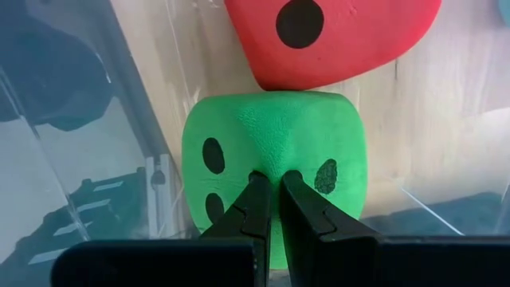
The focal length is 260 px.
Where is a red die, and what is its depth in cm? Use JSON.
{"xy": [317, 41], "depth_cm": 11.0}
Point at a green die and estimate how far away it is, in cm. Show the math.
Position in the image: (273, 132)
Edges: (274, 92), (274, 268)
Span in pixels = 268 - 92 = 176 px
Real span ~ 7.1 cm
Distance = focal length * real span / span in pixels = 260 * 7.1 / 176 = 10.5 cm
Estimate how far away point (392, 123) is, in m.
0.200
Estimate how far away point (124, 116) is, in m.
0.187
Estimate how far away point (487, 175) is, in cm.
22.5
